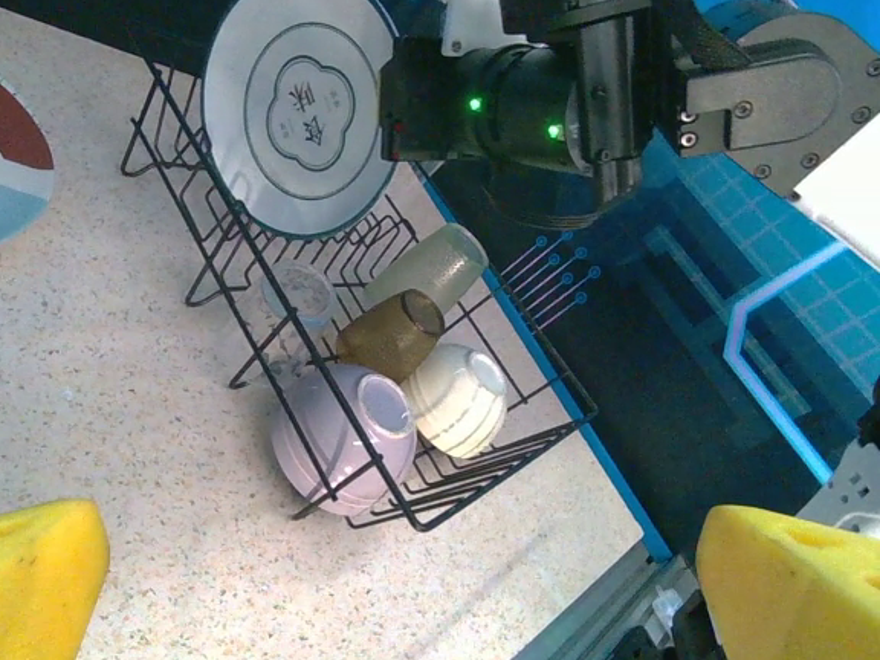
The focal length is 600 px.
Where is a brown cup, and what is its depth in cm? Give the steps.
Position in the image: (388, 341)
Edge pixels: (368, 312), (419, 363)
Span in the image = sqrt((419 - 368)**2 + (363 - 312)**2) = 72 px
Physical span ~ 6.2 cm
Distance from the camera = focal length * physical span / span in the image = 600 * 6.2 / 72 = 51.7 cm
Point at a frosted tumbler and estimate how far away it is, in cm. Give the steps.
Position in the image: (443, 265)
Edge pixels: (404, 254), (450, 307)
Span in the image = sqrt((450 - 404)**2 + (307 - 254)**2) = 70 px
Physical span ~ 6.9 cm
Distance from the camera = focal length * physical span / span in the image = 600 * 6.9 / 70 = 59.1 cm
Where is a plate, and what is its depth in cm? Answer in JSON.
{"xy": [301, 49], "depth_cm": 38.9}
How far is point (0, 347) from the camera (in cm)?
36.1
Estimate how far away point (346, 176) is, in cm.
41.4
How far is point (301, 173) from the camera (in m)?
0.415
